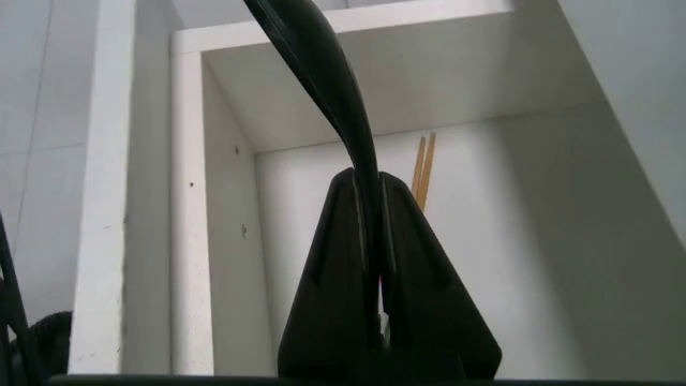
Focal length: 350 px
Between the spot at (580, 248) and the spot at (162, 99), the more distant from the lens is the spot at (580, 248).
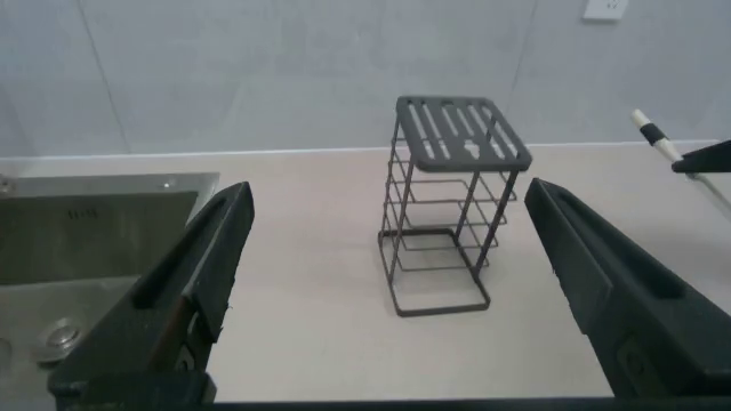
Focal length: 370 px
Between the spot at (711, 260) and the spot at (592, 50), the more distant from the lens is the spot at (592, 50).
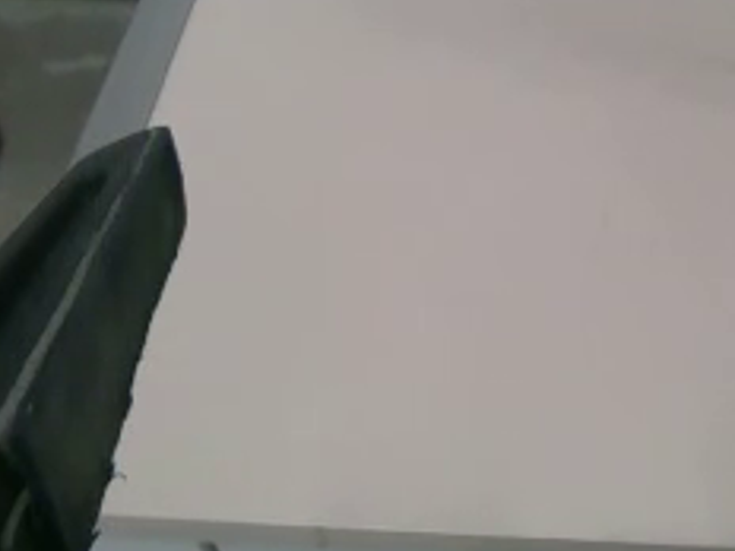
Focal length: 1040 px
Between the spot at (622, 280) and the spot at (30, 172), the more distant from the lens is the spot at (30, 172).
